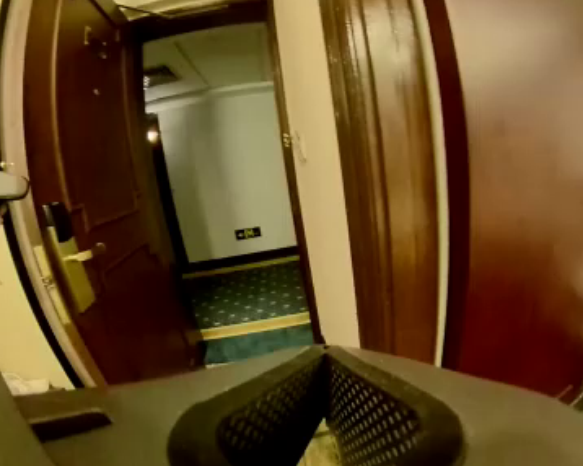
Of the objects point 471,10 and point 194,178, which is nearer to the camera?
point 471,10

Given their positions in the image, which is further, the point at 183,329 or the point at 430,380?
the point at 183,329

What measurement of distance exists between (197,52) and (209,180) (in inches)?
64.76

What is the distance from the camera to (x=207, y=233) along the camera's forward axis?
11.205 ft

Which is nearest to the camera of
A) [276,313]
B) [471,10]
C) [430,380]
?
[430,380]

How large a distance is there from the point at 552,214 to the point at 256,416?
41.6 centimetres

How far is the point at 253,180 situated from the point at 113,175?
2.398 meters

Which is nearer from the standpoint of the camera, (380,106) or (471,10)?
(471,10)

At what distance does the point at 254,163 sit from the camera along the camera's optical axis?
3.166 metres

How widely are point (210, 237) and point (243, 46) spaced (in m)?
2.413

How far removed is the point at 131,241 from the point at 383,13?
115.0cm

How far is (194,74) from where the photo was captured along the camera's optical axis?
220.4cm

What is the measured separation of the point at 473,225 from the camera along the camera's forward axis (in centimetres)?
29.3

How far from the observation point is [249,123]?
298.7 cm

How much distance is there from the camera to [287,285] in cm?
260.4

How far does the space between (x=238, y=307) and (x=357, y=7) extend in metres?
2.379

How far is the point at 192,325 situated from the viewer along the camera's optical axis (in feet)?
5.137

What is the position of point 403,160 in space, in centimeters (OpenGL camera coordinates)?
(17.0, 11.2, -34.3)

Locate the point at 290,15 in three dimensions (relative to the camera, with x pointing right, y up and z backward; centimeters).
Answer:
(-3.0, 82.5, -74.8)

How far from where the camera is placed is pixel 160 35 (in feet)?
4.066

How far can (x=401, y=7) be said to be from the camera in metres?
0.255

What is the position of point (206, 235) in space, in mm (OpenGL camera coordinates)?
(-1200, -40, -3424)

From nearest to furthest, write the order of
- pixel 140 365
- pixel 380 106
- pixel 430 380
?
pixel 430 380 < pixel 380 106 < pixel 140 365
